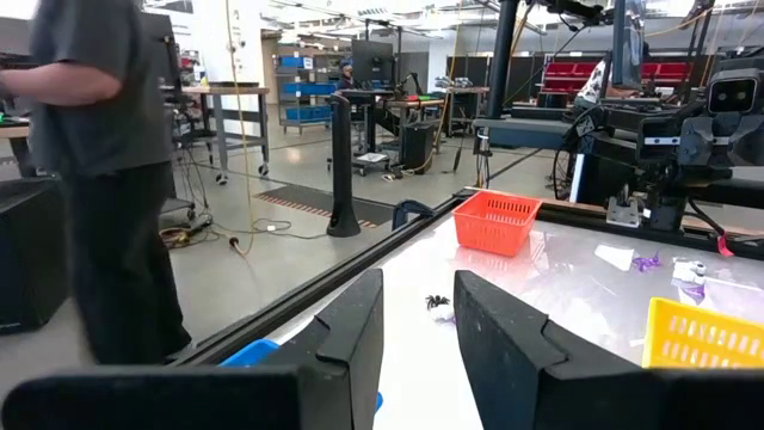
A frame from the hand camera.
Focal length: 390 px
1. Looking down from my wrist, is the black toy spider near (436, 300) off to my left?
No
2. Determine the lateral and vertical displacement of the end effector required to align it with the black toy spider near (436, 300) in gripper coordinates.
47mm to the right and 185mm down
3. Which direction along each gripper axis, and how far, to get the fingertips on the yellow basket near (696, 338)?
279mm to the right, 171mm down and 202mm forward
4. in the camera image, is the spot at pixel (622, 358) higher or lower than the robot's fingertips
Lower
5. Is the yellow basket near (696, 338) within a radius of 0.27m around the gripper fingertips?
No
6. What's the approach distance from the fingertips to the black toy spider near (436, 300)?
291mm
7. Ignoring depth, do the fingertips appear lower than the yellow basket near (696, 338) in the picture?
No
